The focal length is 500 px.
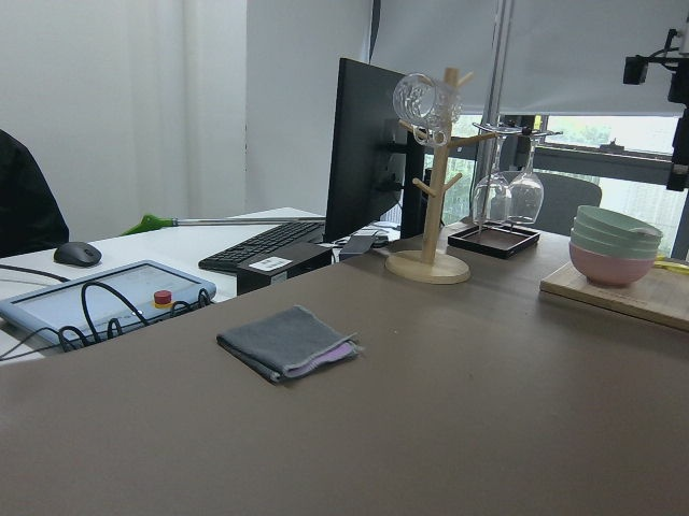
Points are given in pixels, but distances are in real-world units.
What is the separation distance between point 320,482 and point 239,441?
81 millimetres

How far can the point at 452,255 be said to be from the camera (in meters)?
0.98

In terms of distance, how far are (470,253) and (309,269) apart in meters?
0.33

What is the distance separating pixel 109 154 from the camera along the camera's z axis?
2.49m

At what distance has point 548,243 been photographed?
112.3 centimetres

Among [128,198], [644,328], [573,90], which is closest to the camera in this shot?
[644,328]

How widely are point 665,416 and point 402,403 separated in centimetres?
26.6

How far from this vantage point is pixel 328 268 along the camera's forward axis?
33.83 inches

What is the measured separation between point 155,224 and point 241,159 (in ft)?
3.30

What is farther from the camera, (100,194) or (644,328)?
(100,194)

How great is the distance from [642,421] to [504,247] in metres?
0.55

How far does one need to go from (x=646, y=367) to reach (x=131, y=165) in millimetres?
2556

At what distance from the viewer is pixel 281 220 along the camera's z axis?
1540 millimetres

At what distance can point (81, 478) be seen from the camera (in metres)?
0.37

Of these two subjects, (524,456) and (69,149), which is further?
(69,149)

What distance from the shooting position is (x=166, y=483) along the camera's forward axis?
1.217ft

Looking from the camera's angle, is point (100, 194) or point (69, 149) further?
point (100, 194)

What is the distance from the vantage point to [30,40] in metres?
2.11

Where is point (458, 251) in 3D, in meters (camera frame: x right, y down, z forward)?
(0.229, -0.020, 1.017)

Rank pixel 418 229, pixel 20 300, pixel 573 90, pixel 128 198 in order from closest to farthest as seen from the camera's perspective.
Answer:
1. pixel 20 300
2. pixel 418 229
3. pixel 573 90
4. pixel 128 198

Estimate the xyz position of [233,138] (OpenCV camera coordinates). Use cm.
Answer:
(-52.0, -57.2, 232.6)

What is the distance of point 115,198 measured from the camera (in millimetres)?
2571

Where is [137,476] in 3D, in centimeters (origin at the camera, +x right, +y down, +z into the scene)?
(-15.6, 16.2, 37.5)
